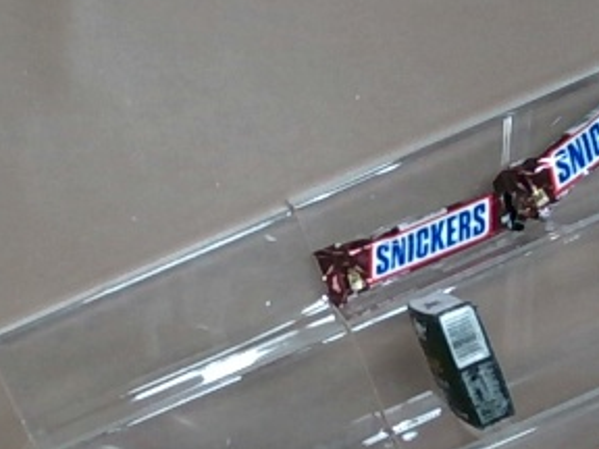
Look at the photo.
Depth estimate for the spot at (356, 219), please. Round it.
Answer:
The camera is 23 in from the spot at (356, 219).
What's the range from the camera to the spot at (525, 146)? Round it.
Answer:
Around 24 in.
The spot at (464, 400) or the spot at (481, 248): which one is nearer the camera?
Answer:
The spot at (464, 400), I think.
What depth does the camera see the spot at (369, 208) at? Round it.
Answer:
It's 23 in away.
